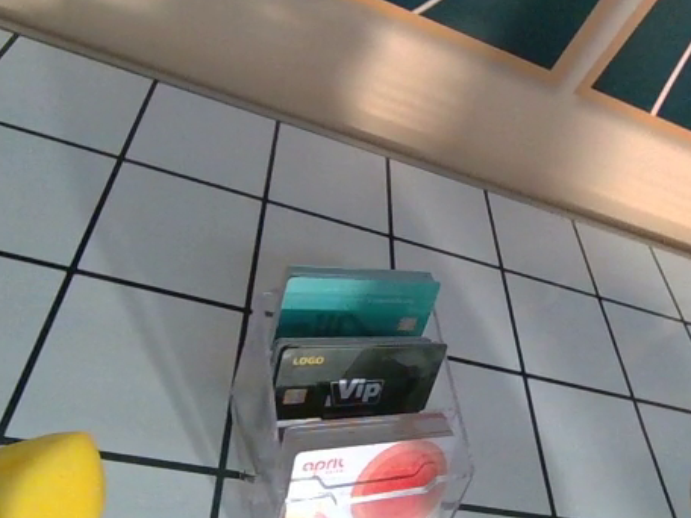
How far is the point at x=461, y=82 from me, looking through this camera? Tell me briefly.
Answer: The point at x=461, y=82 has a depth from the camera of 516 millimetres.
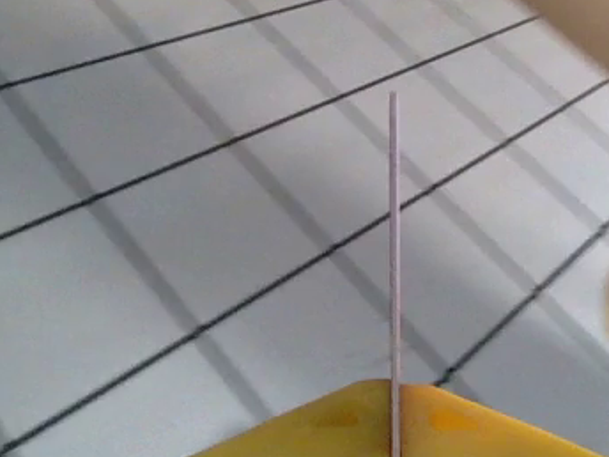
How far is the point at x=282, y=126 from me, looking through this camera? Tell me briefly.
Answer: The point at x=282, y=126 has a depth from the camera of 484 millimetres.
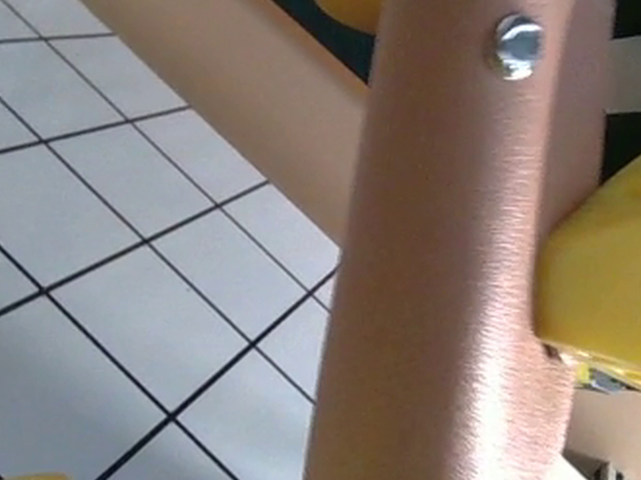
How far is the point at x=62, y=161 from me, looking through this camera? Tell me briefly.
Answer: The point at x=62, y=161 has a depth from the camera of 527 millimetres.
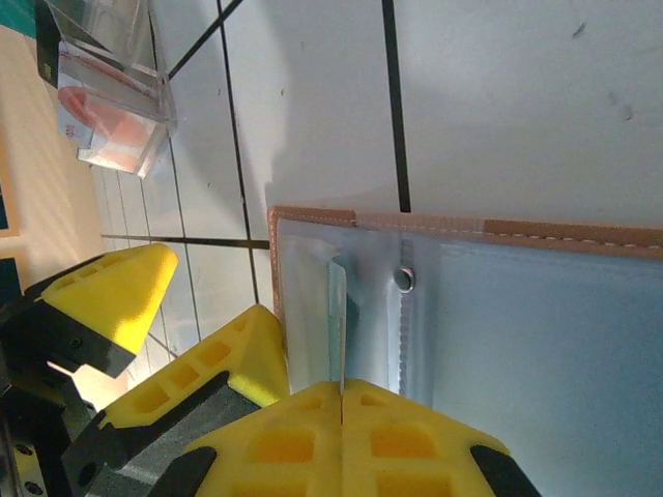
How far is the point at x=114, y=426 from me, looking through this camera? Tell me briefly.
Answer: The point at x=114, y=426 has a depth from the camera of 117 millimetres.
